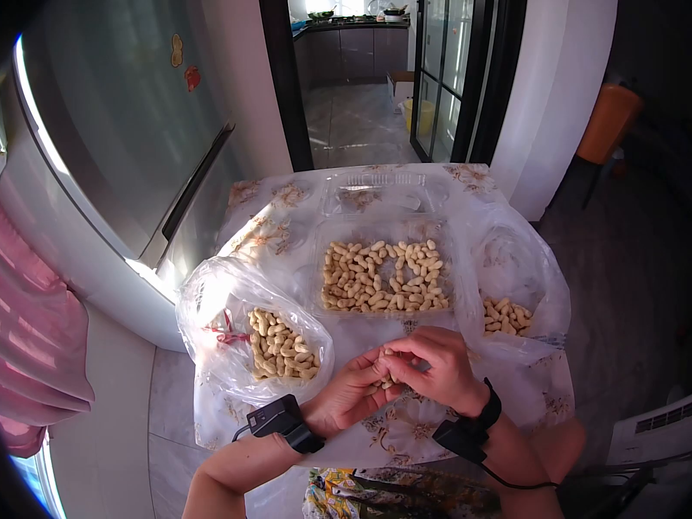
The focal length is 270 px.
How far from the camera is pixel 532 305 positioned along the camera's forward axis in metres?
0.358

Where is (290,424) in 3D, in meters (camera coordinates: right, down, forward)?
(-0.066, 0.187, 0.254)

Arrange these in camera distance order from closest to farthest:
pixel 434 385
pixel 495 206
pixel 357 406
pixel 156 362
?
pixel 434 385 < pixel 357 406 < pixel 495 206 < pixel 156 362

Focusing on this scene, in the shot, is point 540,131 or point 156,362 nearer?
point 540,131

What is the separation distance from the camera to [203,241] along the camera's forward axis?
1.699 ft

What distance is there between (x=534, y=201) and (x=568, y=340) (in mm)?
634

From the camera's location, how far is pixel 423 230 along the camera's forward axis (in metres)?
0.484

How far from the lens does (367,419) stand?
0.313 m

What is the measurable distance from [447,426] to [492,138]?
1000mm

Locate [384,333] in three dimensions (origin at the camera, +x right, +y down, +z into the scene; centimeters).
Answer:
(5.8, 11.2, 38.6)

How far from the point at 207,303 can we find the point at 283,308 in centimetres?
23.8

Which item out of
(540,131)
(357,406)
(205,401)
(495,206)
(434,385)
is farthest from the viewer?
(540,131)

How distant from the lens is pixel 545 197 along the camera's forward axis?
917 mm

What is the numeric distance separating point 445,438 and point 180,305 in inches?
16.03

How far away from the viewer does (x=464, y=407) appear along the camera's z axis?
9.87 inches

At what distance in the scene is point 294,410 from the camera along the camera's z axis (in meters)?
0.258

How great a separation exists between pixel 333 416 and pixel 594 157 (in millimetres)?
1486

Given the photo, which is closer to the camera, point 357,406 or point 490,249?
point 357,406

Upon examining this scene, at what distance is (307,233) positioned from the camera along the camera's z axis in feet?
1.658

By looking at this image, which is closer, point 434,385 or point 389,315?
point 434,385

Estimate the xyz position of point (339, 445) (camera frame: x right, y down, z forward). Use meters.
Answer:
(-0.014, 0.255, 0.297)

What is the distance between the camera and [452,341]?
255 mm

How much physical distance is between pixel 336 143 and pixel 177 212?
142.4 centimetres
